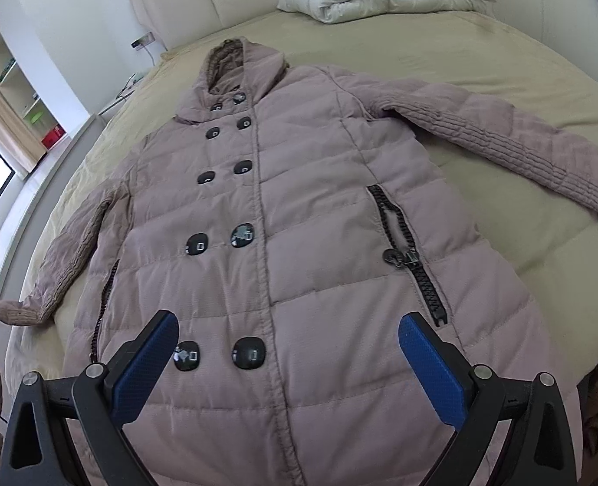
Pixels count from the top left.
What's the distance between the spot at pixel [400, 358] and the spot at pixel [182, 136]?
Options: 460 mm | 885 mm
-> 460 mm
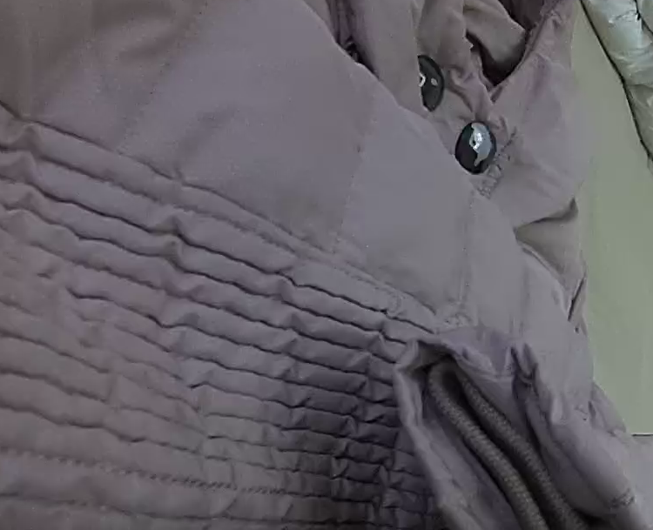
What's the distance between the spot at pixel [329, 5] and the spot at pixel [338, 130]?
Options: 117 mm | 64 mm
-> 64 mm
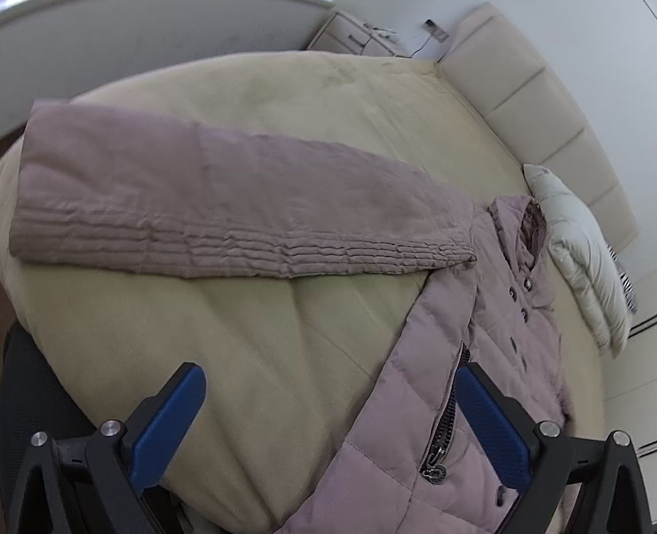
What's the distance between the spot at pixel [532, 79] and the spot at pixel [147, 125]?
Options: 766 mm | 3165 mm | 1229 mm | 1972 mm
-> 1972 mm
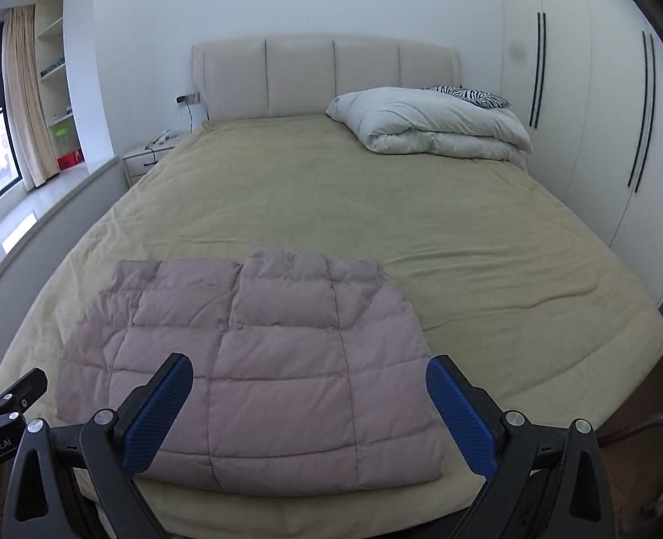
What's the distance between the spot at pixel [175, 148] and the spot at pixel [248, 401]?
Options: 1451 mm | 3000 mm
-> 1451 mm
